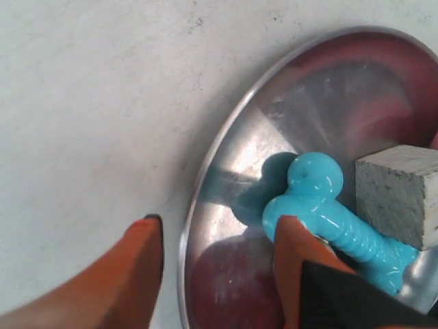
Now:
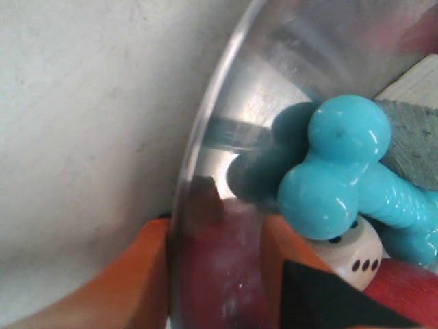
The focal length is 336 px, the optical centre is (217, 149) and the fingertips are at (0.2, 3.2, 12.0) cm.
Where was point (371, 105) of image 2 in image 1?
[331, 160]
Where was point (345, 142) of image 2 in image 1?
[309, 181]
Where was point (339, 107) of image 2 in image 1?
[309, 158]
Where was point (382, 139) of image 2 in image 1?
[335, 183]
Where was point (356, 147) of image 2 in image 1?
[317, 186]
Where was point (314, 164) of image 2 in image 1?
[288, 195]
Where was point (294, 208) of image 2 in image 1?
[271, 225]
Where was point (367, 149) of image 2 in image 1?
[325, 188]
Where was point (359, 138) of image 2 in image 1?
[320, 180]
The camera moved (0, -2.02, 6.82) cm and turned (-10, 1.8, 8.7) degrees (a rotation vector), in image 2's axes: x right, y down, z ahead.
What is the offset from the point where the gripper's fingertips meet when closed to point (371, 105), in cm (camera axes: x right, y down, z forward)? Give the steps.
Same point in image 1: (331, 160)
Lens distortion: small
Without the rotation = (331, 160) rotated by (10, -1.8, -8.7) degrees = (317, 85)
Shift in x = 317 - 371 = -54 px
Pixels from centre = 317 - 217 = 100 px
Depth = (focal length * move right - pixels from centre * move ahead) / shift = (336 * 0 - 100 * 6.82) / (-54) = (0 - 682) / (-54) = -682 / (-54) = 12.6 cm
Right of the camera = (x - centre x) * depth / focal length = (371 - 217) * 12.6 / 336 = 5.8 cm
Down from the camera = (y - centre y) * depth / focal length = (105 - 149) * 12.6 / 336 = -1.6 cm
Offset = (right, down, depth) - fingertips = (5.8, -1.6, 12.6) - (0.2, 3.2, 12.0) = (5.6, -4.8, 0.6) cm
Between the fingers? no
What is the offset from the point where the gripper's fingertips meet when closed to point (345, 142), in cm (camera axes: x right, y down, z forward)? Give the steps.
Same point in image 1: (309, 181)
Lens distortion: small
Without the rotation = (309, 181) rotated by (10, -1.8, -8.7) degrees = (297, 109)
Shift in x = 297 - 345 = -48 px
Pixels from centre = 297 - 217 = 80 px
Depth = (focal length * move right - pixels from centre * move ahead) / shift = (336 * 0 - 80 * 6.82) / (-48) = (0 - 545.6) / (-48) = -545.6 / (-48) = 11.4 cm
Right of the camera = (x - centre x) * depth / focal length = (345 - 217) * 11.4 / 336 = 4.3 cm
Down from the camera = (y - centre y) * depth / focal length = (142 - 149) * 11.4 / 336 = -0.2 cm
Offset = (right, down, depth) - fingertips = (4.3, -0.2, 11.4) - (0.2, 3.2, 12.0) = (4.1, -3.4, -0.6) cm
Between the fingers? no
